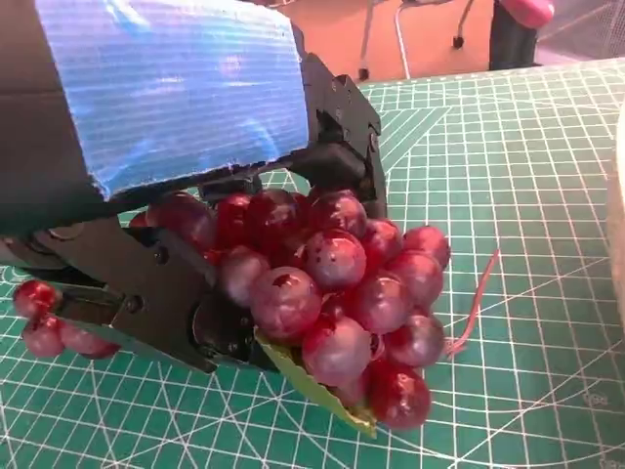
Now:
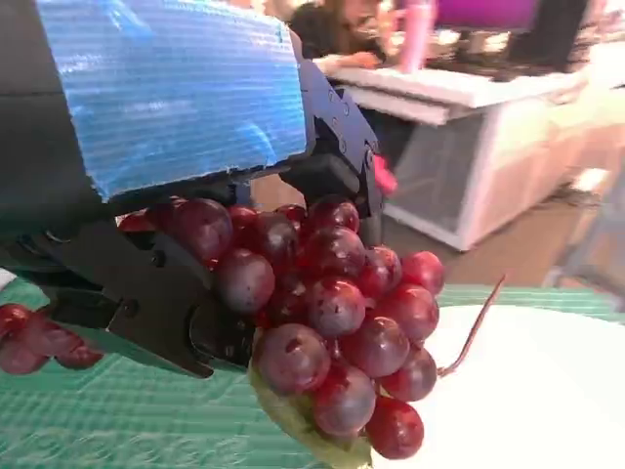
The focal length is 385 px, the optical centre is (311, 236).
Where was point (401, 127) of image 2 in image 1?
out of view
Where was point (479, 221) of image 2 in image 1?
out of view
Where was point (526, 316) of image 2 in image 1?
out of view
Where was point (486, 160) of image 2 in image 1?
out of view
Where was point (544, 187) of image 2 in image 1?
out of view
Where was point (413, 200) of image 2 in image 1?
[576, 32]
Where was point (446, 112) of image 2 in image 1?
out of view
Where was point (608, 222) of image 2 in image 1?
out of view
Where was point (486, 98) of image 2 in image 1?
out of view
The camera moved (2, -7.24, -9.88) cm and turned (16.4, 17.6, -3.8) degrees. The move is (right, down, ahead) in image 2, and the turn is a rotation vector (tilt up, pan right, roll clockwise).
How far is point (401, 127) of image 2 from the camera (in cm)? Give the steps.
Same point in image 1: out of view, so can't triangulate
Depth ≈ 165.0 cm
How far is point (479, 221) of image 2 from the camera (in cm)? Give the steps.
Same point in image 1: out of view, so can't triangulate
Depth ≈ 179.9 cm
